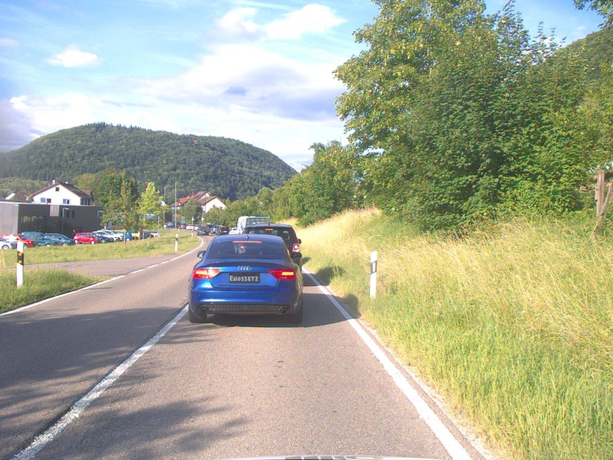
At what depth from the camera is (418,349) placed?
7.29 metres

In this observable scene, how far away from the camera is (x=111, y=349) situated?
7.68m

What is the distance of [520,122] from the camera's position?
20980 mm

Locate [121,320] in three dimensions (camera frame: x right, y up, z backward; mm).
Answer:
(-3019, -1401, -10060)

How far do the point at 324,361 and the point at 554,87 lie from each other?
15114mm

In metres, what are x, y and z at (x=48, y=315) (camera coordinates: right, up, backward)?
(-4.35, -1.38, -10.42)

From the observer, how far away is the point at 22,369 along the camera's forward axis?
6472mm

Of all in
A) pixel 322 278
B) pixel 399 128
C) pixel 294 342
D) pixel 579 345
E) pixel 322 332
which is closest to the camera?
pixel 579 345

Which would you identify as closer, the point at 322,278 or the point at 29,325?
the point at 29,325

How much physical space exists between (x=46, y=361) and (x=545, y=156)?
52.8 feet

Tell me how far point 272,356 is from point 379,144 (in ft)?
80.9

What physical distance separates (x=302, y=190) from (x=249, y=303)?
191 ft

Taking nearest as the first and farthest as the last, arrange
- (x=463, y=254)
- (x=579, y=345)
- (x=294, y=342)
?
(x=579, y=345), (x=294, y=342), (x=463, y=254)

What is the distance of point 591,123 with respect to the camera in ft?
31.9

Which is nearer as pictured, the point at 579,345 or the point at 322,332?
the point at 579,345

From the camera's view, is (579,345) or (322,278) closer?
(579,345)

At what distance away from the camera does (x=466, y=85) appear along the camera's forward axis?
19718 mm

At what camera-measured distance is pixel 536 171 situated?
18977mm

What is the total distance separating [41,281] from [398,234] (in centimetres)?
1534

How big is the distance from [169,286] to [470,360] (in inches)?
422

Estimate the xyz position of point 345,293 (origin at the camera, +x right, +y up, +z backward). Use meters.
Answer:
(0.90, -1.40, -14.26)

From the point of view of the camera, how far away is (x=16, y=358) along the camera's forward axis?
23.3ft

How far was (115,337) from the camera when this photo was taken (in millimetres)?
8435
